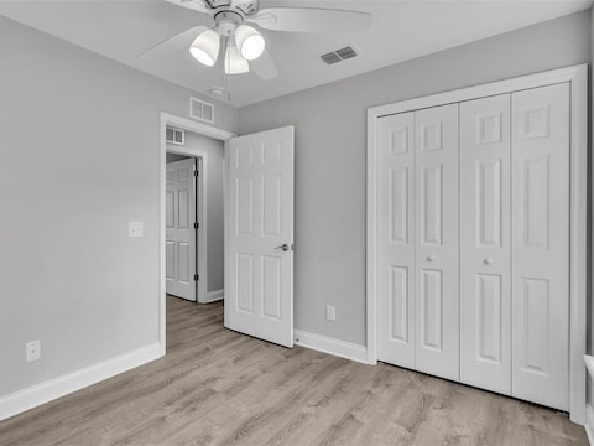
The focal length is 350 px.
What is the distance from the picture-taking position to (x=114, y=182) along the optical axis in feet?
8.32

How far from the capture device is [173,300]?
4.75 metres

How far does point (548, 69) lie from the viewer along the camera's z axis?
214cm

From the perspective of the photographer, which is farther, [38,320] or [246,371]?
[246,371]

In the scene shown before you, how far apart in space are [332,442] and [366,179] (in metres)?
1.81

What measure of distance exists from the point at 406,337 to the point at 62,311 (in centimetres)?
245

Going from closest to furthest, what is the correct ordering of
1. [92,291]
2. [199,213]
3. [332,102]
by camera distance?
[92,291] → [332,102] → [199,213]

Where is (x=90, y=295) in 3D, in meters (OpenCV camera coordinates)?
(-1.47, 0.52, 2.40)

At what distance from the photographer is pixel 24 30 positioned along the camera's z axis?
206 centimetres

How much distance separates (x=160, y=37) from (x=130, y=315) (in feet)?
6.64

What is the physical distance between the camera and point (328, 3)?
6.29ft

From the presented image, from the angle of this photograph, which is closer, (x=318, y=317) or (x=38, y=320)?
(x=38, y=320)

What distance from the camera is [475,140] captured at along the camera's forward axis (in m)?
2.36

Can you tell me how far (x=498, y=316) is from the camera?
2.31 m

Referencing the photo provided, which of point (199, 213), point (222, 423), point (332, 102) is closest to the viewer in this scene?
point (222, 423)

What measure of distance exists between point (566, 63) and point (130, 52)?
2.80 m

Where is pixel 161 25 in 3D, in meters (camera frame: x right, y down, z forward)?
(-0.84, -1.21, 2.09)

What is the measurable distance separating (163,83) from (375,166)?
6.18 ft

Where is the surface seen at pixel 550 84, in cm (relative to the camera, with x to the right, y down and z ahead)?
(150, -82, 213)

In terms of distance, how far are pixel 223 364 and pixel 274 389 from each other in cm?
56

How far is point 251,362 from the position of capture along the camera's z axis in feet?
9.10

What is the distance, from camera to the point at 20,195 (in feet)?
6.69

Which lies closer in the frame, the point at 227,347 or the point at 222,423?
the point at 222,423
